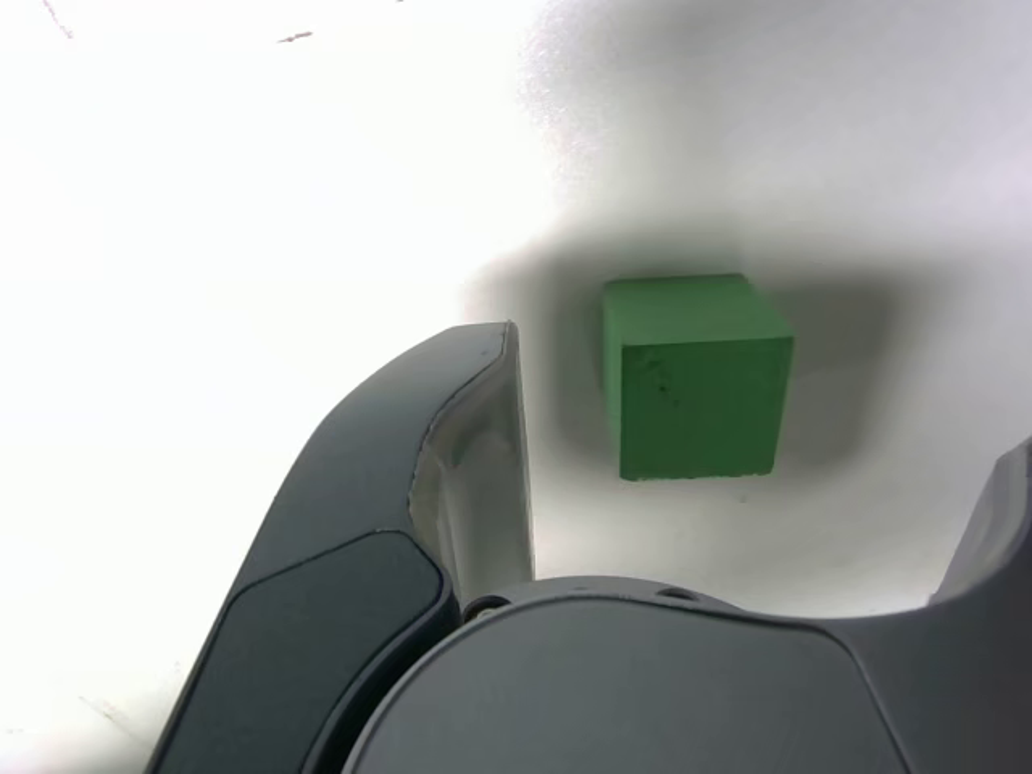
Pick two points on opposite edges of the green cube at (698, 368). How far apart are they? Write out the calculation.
True size ≈ 5.4 cm
Edge pixels: (697, 276), (701, 478)
Size in the image = √((701 - 697)² + (478 - 276)²) = 202 px
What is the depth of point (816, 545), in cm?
22.7
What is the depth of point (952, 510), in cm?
21.7
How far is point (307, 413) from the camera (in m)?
0.201
